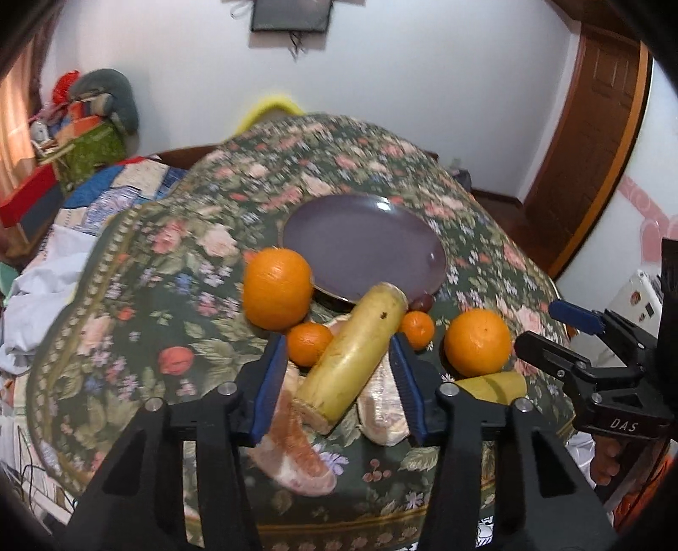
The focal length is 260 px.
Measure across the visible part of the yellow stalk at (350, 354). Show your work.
Physical size ≈ 3.6 cm
Endpoints: (330, 341), (374, 371)
Size in pixels = √((374 - 330)² + (371 - 341)²) = 53 px
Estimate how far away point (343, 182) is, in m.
0.447
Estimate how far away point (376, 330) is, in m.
0.169
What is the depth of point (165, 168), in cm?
73.8
